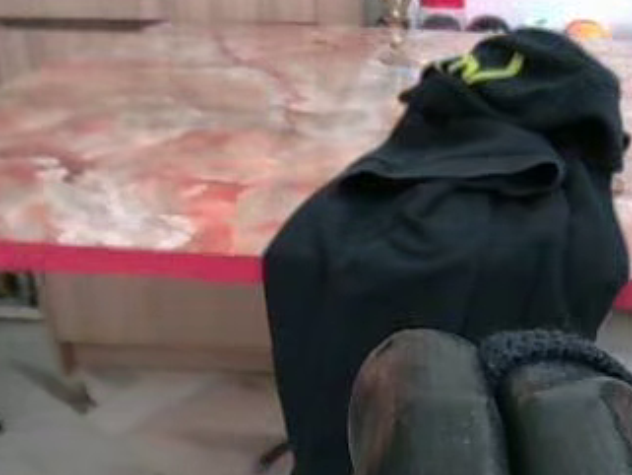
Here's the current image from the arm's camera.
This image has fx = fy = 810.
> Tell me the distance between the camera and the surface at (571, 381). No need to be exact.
3 inches
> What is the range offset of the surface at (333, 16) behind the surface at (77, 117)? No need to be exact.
25 inches
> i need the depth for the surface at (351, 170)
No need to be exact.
22 inches
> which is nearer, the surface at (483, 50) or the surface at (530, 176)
the surface at (530, 176)
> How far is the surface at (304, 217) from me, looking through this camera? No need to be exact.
20 inches
